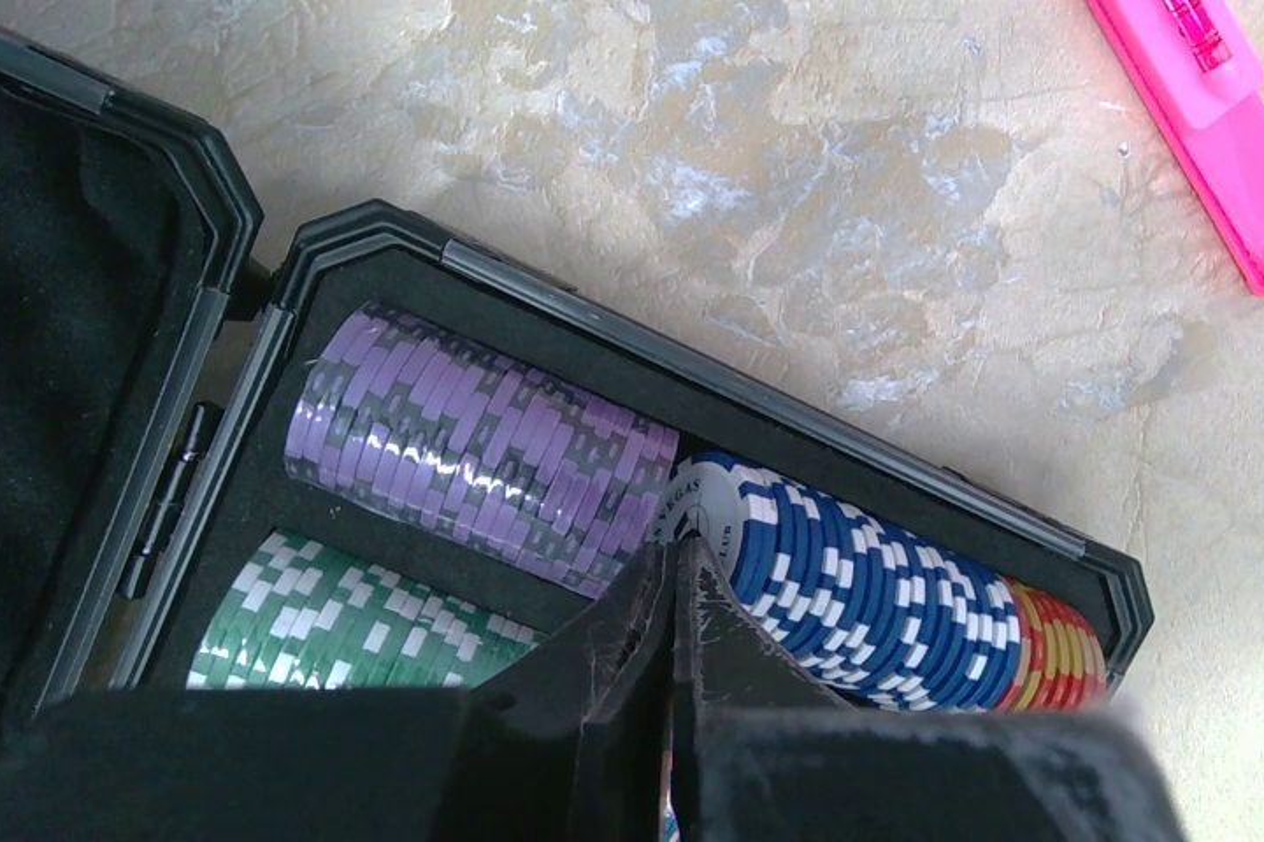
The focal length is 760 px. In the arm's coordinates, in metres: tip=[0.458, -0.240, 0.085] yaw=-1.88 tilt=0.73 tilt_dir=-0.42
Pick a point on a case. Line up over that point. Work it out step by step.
Case: pixel (118, 276)
Spot straight below the gripper: (664, 491)
Error right in the picture: about -0.107 m
Error up in the picture: about 0.053 m
Picture right, in the arm's axes = (cos(yaw), sin(yaw)) = (cos(-1.88), sin(-1.88)) = (-0.304, -0.953)
Picture up, in the arm's axes = (-sin(yaw), cos(yaw)) = (0.953, -0.304)
Move = error right * picture right + error up * picture up = -0.107 * (-0.304, -0.953) + 0.053 * (0.953, -0.304) = (0.083, 0.086) m
New position = tip + move = (0.458, -0.240) + (0.083, 0.086) = (0.541, -0.154) m
Distance to move = sqrt(0.083^2 + 0.086^2) = 0.120 m
Lined up before moving (within 0.02 m)? 0.120 >= 0.02, so no
